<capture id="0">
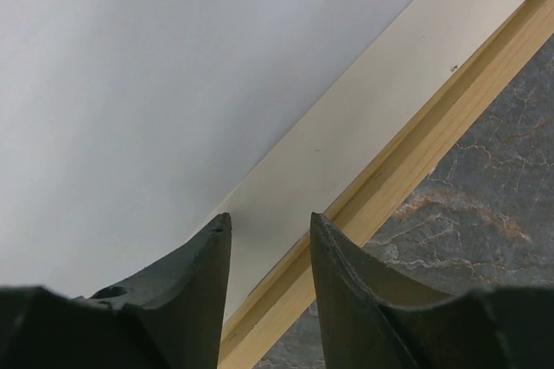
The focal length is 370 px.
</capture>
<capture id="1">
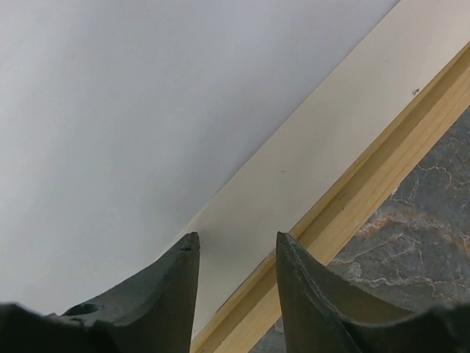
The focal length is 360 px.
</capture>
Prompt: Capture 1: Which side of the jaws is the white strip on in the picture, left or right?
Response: right

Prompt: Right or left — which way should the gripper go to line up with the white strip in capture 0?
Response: right

